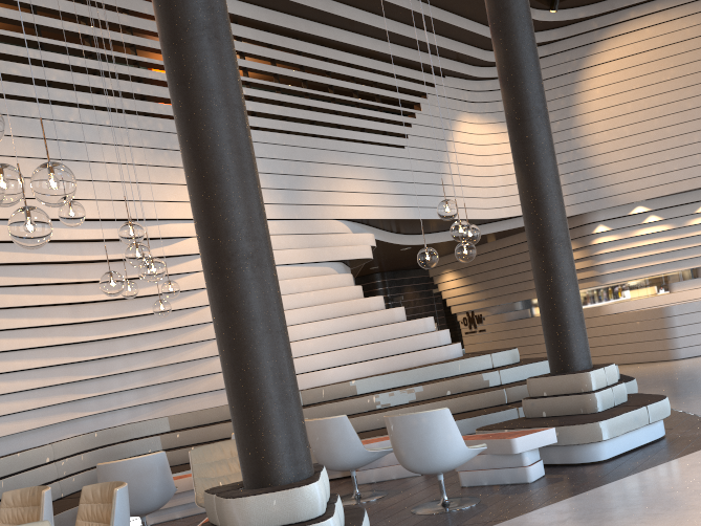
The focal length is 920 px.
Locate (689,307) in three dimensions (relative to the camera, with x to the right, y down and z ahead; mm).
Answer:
(5576, 752, 15511)

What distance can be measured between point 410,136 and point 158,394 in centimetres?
621

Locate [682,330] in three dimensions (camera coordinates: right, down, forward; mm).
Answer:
(5474, 1132, 15507)

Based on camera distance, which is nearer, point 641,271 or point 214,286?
point 214,286

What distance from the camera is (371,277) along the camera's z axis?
70.6 feet

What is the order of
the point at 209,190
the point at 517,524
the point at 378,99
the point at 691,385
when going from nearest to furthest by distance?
1. the point at 209,190
2. the point at 517,524
3. the point at 691,385
4. the point at 378,99

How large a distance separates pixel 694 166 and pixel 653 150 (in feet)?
2.26

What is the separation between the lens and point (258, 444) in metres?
4.57

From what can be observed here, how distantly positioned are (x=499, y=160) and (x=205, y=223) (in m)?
12.1

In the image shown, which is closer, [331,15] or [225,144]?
[225,144]

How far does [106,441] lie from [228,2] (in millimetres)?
5129

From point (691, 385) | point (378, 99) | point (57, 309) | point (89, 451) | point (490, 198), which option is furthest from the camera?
point (490, 198)

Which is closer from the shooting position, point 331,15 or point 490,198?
point 331,15

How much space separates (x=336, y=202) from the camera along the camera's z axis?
12022 mm

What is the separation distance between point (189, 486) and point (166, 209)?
282cm

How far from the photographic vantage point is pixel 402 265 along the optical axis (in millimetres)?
20765

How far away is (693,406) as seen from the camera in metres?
9.78

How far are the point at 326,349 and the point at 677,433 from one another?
3.78 meters

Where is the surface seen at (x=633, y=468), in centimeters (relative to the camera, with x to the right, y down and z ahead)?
(216, 157, 701)

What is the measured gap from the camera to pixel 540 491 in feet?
22.1

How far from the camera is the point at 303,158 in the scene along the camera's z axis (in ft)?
38.0

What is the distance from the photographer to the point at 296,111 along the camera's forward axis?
1166 cm

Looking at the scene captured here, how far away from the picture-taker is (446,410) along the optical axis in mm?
6584
